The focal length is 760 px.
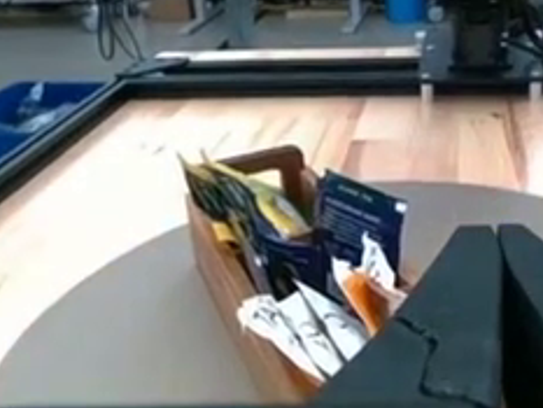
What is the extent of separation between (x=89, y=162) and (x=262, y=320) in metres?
0.419

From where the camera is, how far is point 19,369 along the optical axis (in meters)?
0.422

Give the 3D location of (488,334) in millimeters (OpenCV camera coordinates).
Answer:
(21, 13, 71)

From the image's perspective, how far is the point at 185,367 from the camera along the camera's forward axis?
1.325ft

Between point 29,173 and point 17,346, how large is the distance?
0.243 m

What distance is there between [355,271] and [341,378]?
0.776 feet

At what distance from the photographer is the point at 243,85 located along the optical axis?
0.789 m

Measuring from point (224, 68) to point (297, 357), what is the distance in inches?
23.70

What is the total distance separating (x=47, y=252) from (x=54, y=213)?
0.201ft

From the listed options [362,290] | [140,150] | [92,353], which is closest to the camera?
[362,290]

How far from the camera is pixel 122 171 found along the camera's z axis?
64.5 cm

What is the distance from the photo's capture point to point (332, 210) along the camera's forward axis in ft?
1.076

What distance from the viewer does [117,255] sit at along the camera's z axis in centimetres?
52.0

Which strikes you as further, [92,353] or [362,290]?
[92,353]

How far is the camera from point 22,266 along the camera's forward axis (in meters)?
0.524

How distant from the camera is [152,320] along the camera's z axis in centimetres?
44.5

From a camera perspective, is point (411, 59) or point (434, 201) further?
point (411, 59)

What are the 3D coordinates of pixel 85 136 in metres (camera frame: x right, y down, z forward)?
(-0.163, -0.063, 0.727)

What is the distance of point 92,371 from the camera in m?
0.411

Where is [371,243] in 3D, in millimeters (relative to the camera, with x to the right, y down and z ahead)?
(42, 16, 308)

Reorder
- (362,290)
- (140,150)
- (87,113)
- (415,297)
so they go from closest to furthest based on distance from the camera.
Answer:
1. (415,297)
2. (362,290)
3. (140,150)
4. (87,113)

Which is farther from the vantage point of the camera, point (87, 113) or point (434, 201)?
point (87, 113)

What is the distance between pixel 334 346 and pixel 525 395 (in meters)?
0.192
